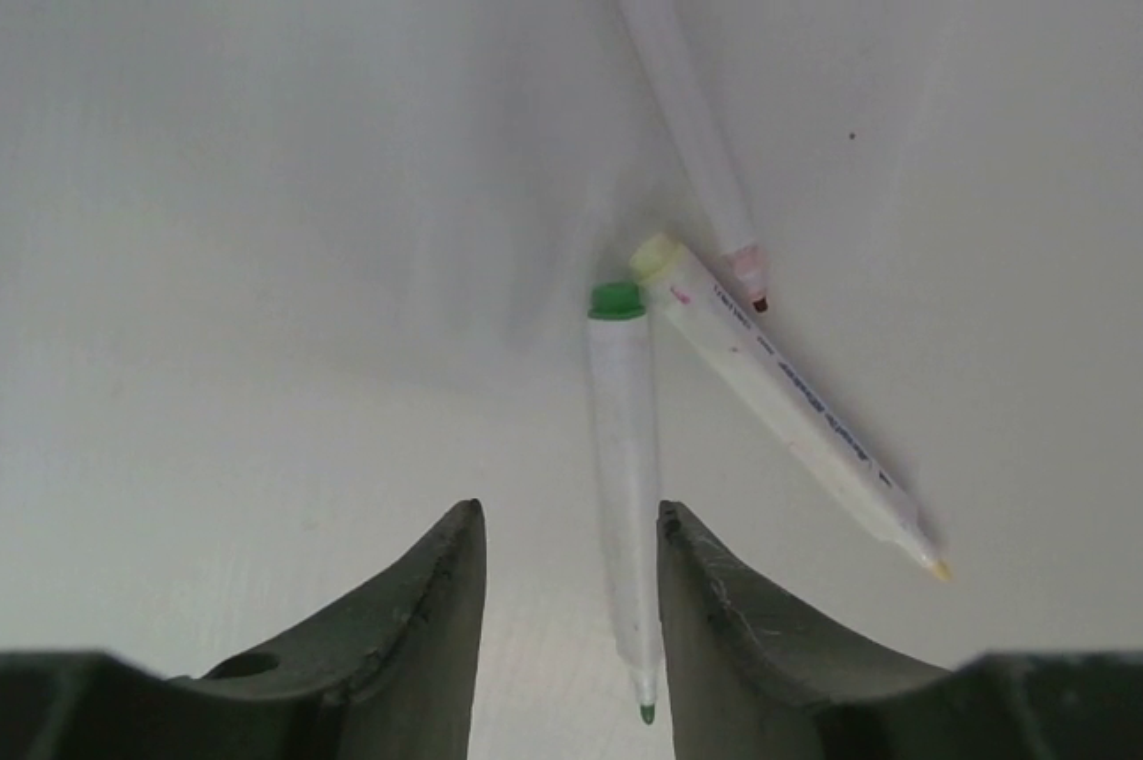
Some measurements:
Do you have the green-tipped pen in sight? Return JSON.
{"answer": true}
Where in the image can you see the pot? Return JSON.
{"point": null}
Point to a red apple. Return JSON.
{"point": null}
